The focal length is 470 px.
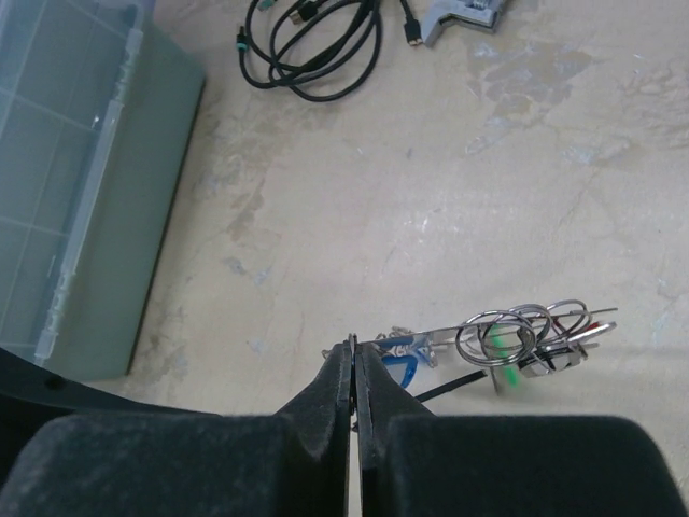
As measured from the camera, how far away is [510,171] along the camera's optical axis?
1.195 ft

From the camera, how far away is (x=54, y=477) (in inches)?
1.25

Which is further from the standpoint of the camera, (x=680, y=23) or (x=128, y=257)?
(x=128, y=257)

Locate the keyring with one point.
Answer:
(483, 336)

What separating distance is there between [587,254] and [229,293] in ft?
1.114

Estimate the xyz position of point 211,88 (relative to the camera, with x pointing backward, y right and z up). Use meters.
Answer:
(-0.599, -0.168, 0.215)

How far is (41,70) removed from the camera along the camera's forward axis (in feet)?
1.458

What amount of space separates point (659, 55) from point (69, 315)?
557 mm

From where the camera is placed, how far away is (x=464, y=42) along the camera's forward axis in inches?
16.35

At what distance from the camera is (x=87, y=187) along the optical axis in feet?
1.564

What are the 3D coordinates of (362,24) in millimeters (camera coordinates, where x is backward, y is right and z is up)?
(-483, 19, 242)

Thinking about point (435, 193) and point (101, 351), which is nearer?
point (435, 193)

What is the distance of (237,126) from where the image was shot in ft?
1.816

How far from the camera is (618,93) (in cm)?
33.5

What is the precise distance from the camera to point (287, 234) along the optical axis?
472 mm

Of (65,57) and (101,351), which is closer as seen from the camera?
(65,57)

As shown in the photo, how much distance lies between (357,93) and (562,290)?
0.275 m

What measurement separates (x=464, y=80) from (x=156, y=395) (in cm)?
45.0
